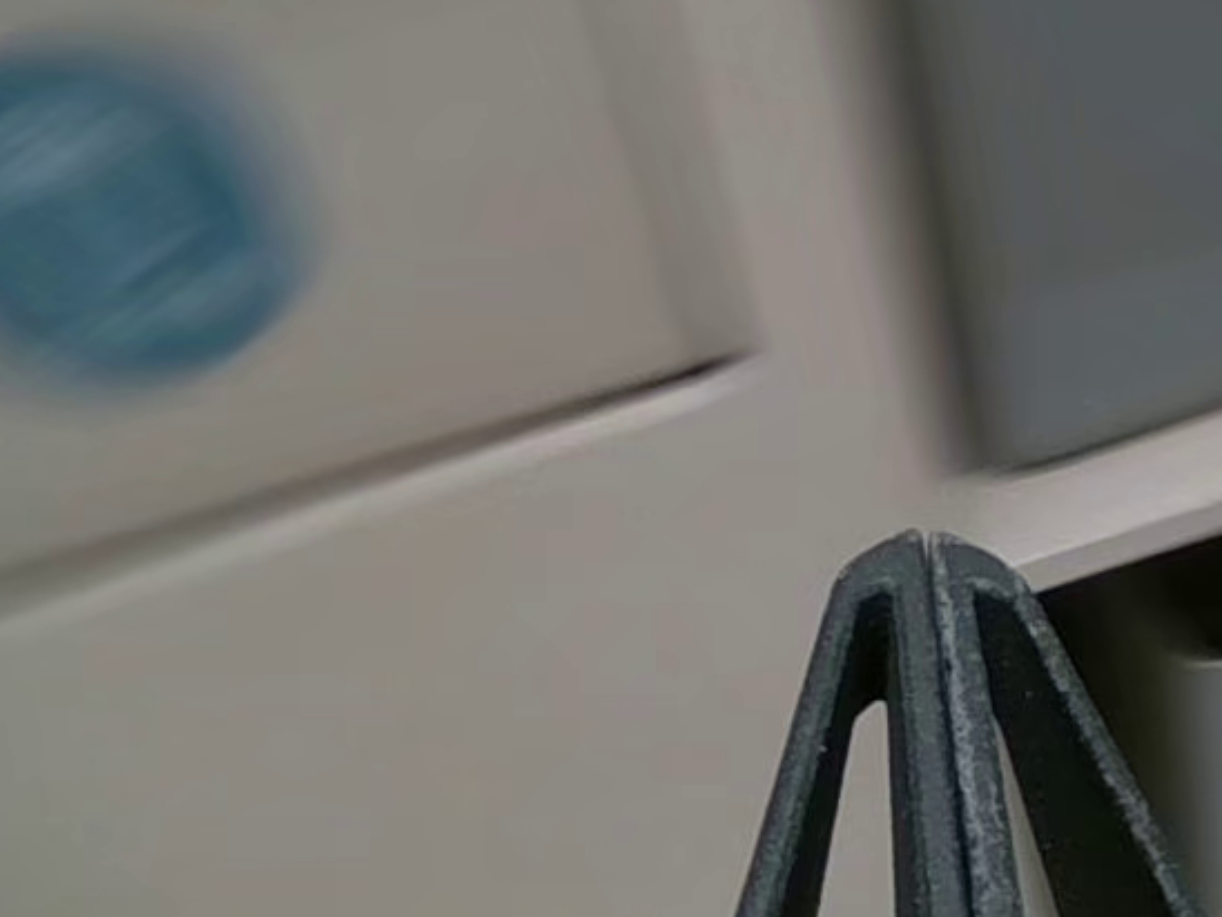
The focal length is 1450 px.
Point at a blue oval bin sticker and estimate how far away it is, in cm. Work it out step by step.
Position in the image: (90, 215)
Opposite edges: (13, 51), (166, 379)
Size in pixels = sqrt((166 - 13)^2 + (379 - 51)^2) = 362 px
Real size ≈ 9.3 cm
Depth = focal length * real size / size in pixels = 1450 * 9.3 / 362 = 37.3 cm
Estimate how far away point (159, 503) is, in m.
0.442
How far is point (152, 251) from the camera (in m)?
0.391
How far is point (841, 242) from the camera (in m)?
0.426
